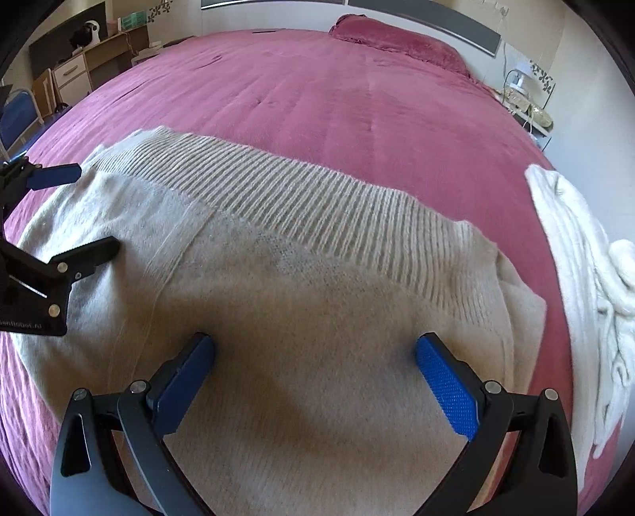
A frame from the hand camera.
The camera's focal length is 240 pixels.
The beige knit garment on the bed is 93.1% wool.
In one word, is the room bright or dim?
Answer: Bright
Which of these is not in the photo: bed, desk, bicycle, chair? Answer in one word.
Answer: Bicycle
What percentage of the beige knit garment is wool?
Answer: The beige knit garment is 93.1% wool.
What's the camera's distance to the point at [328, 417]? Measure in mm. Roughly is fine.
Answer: Close to 98 mm.
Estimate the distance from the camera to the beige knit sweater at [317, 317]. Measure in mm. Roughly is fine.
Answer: 116 mm, roughly.
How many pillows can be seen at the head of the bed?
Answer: Just one
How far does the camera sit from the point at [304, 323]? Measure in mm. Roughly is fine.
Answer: The depth is 115 mm.
